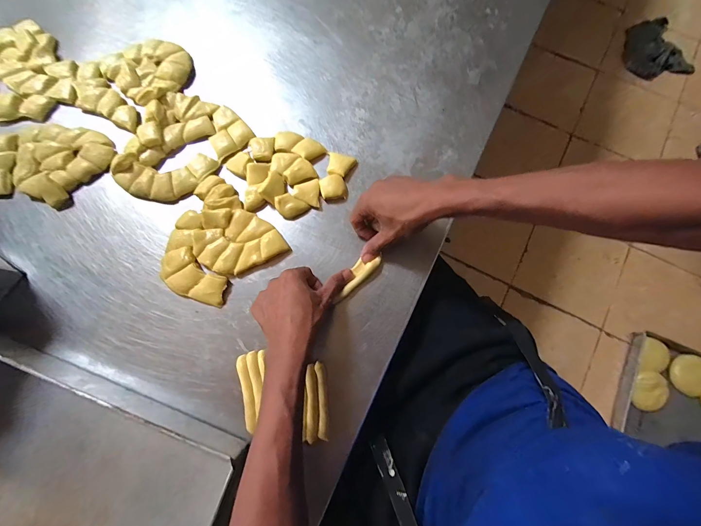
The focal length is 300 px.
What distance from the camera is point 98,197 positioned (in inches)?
18.45

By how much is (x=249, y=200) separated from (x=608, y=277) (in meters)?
1.381

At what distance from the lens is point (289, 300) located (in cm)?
35.4

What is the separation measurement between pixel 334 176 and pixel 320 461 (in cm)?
40.4

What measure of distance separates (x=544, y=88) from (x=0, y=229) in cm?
219.8

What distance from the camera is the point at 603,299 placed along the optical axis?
1.218 meters

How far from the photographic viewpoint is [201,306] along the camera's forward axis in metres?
0.432

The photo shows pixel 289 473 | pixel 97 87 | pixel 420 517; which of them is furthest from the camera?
pixel 97 87

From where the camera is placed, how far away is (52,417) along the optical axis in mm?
389

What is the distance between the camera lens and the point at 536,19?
1.672 feet

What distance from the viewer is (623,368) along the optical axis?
1.162 meters

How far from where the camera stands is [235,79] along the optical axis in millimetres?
517

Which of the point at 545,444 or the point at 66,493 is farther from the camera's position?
the point at 66,493

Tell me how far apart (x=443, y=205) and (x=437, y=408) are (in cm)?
28.4

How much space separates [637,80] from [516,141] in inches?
25.52

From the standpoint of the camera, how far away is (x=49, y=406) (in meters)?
0.391

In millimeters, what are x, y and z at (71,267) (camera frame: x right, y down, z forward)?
(-412, 7, 444)

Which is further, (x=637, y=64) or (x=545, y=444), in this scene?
(x=637, y=64)

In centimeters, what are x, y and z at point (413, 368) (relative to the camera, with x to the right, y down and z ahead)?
(9.4, 15.8, 45.2)

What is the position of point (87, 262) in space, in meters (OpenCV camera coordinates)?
(-0.389, 0.000, 0.446)

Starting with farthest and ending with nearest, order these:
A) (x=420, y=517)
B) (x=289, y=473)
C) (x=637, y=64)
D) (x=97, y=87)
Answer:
(x=637, y=64), (x=97, y=87), (x=420, y=517), (x=289, y=473)

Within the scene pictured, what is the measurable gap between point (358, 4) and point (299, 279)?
0.520 meters

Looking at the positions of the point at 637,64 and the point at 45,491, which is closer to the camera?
the point at 45,491
